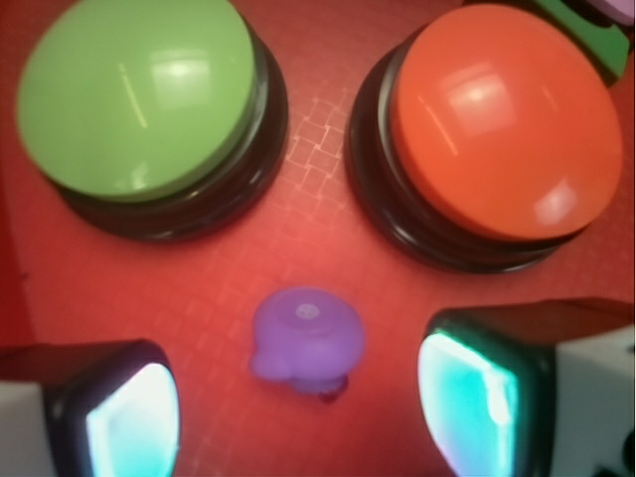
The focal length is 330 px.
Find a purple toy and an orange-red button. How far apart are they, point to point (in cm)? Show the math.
Purple toy: pixel (308, 343), depth ≈ 8.2 cm
Orange-red button: pixel (508, 120), depth ≈ 8.2 cm
Gap in the image plane ≈ 7.7 cm
Depth gap = 8.2 - 8.2 = 0.0 cm
Distance = sqrt(gap in the image plane^2 + depth gap^2) = sqrt(7.7^2 + 0.0^2) = 7.7 cm
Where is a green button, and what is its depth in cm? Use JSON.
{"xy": [139, 99], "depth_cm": 8.4}
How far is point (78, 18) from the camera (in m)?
0.087
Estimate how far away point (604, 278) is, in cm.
11.0
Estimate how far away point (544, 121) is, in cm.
8.2
